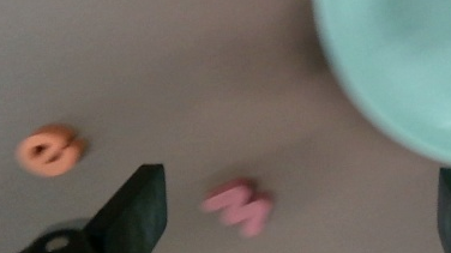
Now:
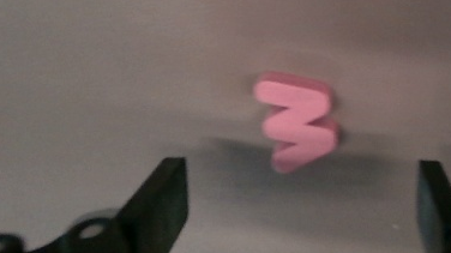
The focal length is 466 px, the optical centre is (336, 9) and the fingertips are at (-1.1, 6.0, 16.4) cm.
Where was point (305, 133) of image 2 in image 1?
[247, 211]
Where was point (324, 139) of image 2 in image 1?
[259, 207]
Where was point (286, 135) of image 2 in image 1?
[236, 218]
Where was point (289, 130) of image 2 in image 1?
[236, 214]
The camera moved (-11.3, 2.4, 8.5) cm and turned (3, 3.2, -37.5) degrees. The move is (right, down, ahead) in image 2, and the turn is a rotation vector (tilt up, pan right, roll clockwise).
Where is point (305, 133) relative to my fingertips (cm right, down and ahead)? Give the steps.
Same point in image 1: (247, 211)
Lens distortion: small
Corrected for the turn = (247, 211) rotated by (-3, -3.2, 37.5) degrees = (102, 134)
Shift in x = 102 - 305 = -203 px
Pixels from centre = 102 - 336 = -234 px
Depth = (focal length × move right - pixels from centre × move ahead) / shift = (466 × (-11.3) - (-234) × 8.5) / (-203) = (-5265.8 - (-1989)) / (-203) = -3276.8 / (-203) = 16.1 cm
Right of the camera = (x - centre x) × depth / focal length = (305 - 336) × 16.1 / 466 = -1.1 cm
Down from the camera = (y - centre y) × depth / focal length = (133 - 9) × 16.1 / 466 = 4.3 cm
Offset = (right, down, depth) - fingertips = (-1.1, 4.3, 16.1) - (-1.1, 6.0, 16.4) = (0.0, -1.7, -0.3) cm
Would closing now pinch that exact spot? maybe
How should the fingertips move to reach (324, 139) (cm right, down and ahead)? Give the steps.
Same point in image 1: (259, 207)
Lens distortion: small
Corrected for the turn = (259, 207) rotated by (-3, -3.2, 37.5) degrees = (115, 138)
Shift in x = 115 - 324 = -209 px
Pixels from centre = 115 - 336 = -221 px
Depth = (focal length × move right - pixels from centre × move ahead) / shift = (466 × (-11.3) - (-221) × 8.5) / (-209) = (-5265.8 - (-1878.5)) / (-209) = -3387.3 / (-209) = 16.2 cm
Right of the camera = (x - centre x) × depth / focal length = (324 - 336) × 16.2 / 466 = -0.4 cm
Down from the camera = (y - centre y) × depth / focal length = (139 - 9) × 16.2 / 466 = 4.5 cm
Offset = (right, down, depth) - fingertips = (-0.4, 4.5, 16.2) - (-1.1, 6.0, 16.4) = (0.7, -1.5, -0.2) cm
Would closing now pinch that exact spot? maybe
